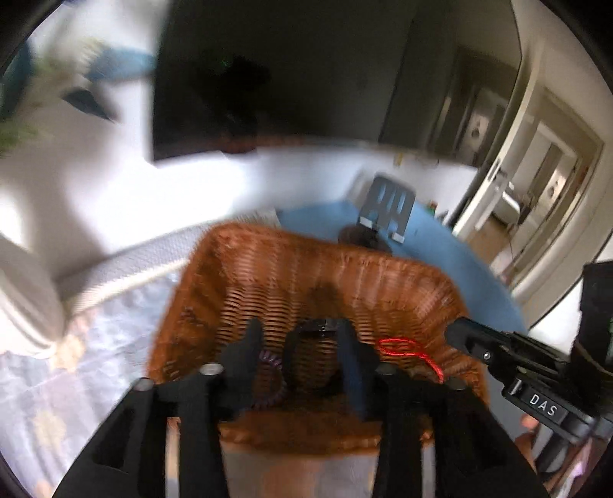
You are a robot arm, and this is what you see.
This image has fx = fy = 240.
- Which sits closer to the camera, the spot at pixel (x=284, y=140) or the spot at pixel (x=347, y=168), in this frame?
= spot at pixel (x=284, y=140)
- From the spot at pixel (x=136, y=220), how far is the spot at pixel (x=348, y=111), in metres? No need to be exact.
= 0.25
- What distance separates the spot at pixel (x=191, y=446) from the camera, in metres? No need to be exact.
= 0.04
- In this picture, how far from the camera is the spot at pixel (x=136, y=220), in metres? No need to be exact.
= 0.22
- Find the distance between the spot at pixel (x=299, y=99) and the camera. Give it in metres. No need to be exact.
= 0.13
